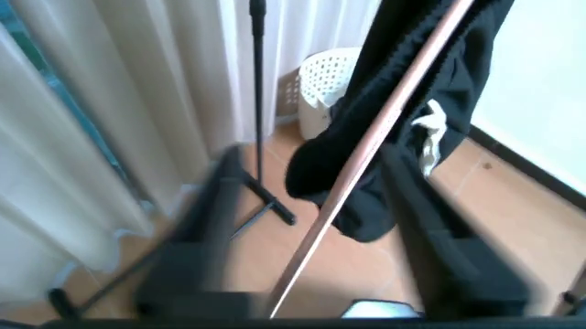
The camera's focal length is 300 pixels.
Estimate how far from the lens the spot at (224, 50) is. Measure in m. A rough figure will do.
0.85 m
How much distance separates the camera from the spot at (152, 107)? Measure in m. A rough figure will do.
0.87 m
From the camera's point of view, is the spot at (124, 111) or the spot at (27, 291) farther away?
the spot at (27, 291)
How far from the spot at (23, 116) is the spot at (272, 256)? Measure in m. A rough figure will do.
0.85 m
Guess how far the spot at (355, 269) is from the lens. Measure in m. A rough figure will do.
1.14 m
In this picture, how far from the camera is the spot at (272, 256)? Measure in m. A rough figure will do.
1.14 m
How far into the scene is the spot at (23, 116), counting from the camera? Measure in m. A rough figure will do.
0.61 m
